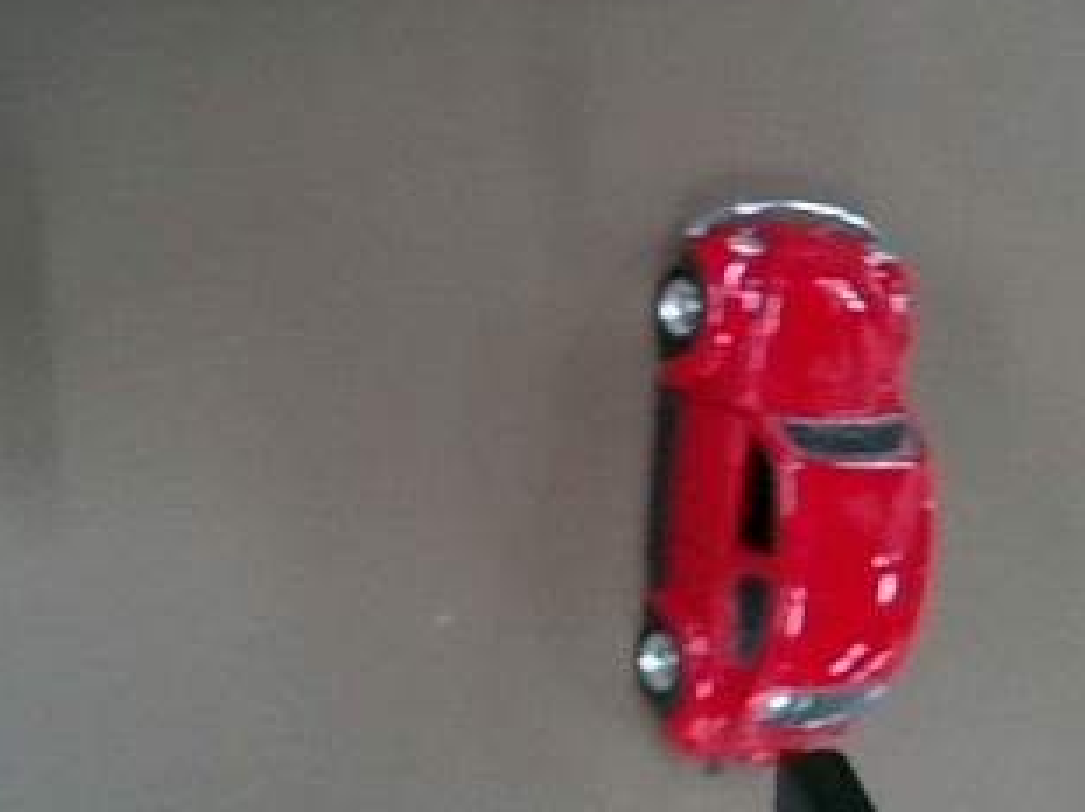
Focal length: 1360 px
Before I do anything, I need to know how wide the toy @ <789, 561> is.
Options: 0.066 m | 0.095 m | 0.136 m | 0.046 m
0.046 m
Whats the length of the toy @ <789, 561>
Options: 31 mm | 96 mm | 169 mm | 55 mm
96 mm
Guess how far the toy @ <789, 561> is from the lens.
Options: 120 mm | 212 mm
212 mm
